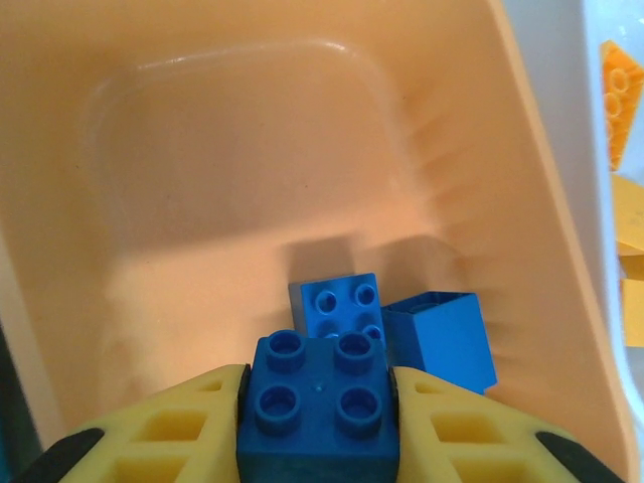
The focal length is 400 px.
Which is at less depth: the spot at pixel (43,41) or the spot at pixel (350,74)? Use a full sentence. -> Weighing the spot at pixel (43,41) against the spot at pixel (350,74) for camera distance, the nearer is the spot at pixel (43,41).
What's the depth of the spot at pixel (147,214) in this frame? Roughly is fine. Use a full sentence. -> Measured from the camera, the spot at pixel (147,214) is 15 cm away.
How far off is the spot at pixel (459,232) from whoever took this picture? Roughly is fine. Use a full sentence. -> Seen from the camera, the spot at pixel (459,232) lies at a depth of 18 cm.
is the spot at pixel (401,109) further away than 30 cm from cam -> No
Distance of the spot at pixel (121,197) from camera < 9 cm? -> No
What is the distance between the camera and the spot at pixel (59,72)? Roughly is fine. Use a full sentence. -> The estimated depth of the spot at pixel (59,72) from the camera is 13 cm.
